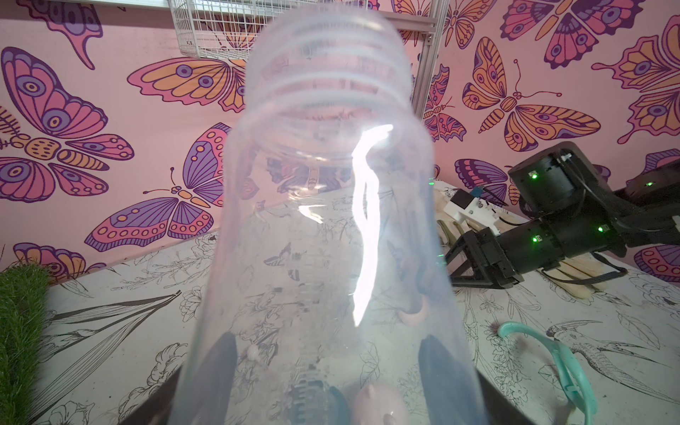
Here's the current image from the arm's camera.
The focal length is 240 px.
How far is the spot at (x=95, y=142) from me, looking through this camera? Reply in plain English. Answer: The estimated depth of the spot at (x=95, y=142) from the camera is 0.388m.
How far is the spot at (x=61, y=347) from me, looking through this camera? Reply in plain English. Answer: The estimated depth of the spot at (x=61, y=347) from the camera is 0.325m.
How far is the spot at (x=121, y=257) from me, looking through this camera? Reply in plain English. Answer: The estimated depth of the spot at (x=121, y=257) from the camera is 0.477m.
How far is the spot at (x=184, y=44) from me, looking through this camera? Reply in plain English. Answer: The estimated depth of the spot at (x=184, y=44) from the camera is 0.393m.
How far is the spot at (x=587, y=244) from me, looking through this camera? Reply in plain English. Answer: The estimated depth of the spot at (x=587, y=244) from the camera is 0.270m.
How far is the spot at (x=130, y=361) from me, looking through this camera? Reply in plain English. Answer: The estimated depth of the spot at (x=130, y=361) from the camera is 0.315m.
